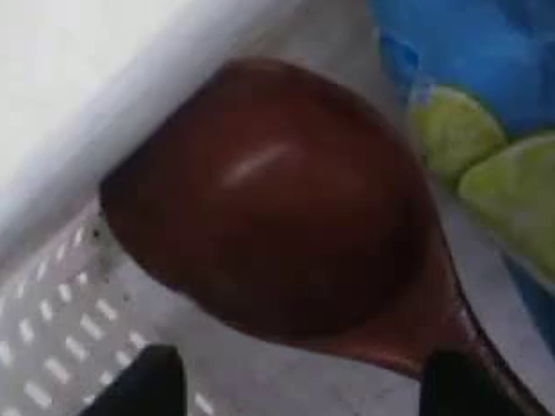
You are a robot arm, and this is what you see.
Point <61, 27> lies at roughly 16 cm from the camera.
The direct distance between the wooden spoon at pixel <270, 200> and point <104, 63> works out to 6 cm.
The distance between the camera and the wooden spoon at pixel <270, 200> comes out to 12 cm.
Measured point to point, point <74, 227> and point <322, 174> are 7 cm apart.
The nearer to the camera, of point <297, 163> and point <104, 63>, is point <297, 163>.
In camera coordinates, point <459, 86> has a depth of 11 cm.
